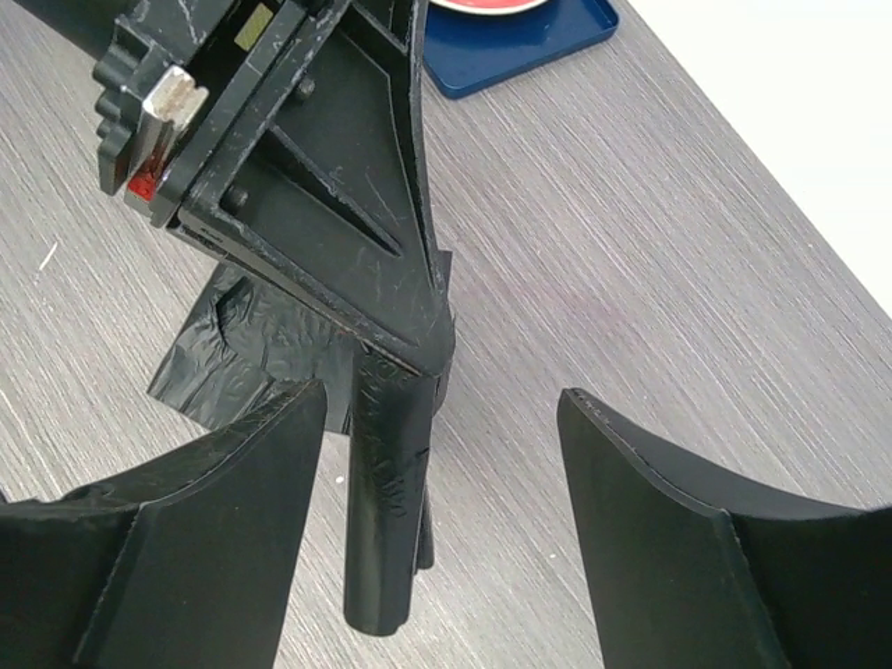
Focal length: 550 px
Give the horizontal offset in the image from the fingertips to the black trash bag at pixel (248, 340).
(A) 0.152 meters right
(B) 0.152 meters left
B
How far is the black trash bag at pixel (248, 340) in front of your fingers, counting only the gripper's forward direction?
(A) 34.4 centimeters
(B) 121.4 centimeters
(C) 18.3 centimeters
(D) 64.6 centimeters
C
